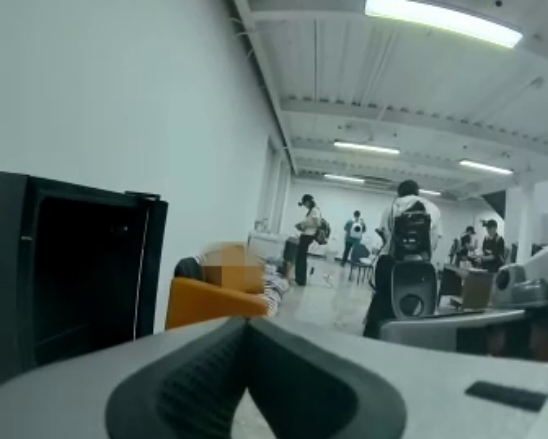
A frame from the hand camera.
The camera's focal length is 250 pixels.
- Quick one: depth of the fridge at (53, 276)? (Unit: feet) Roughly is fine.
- 2 feet
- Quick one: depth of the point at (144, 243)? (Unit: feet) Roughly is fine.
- 2 feet
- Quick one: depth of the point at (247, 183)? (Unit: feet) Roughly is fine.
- 10 feet
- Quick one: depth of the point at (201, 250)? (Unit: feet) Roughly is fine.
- 7 feet
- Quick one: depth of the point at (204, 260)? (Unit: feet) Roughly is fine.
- 6 feet
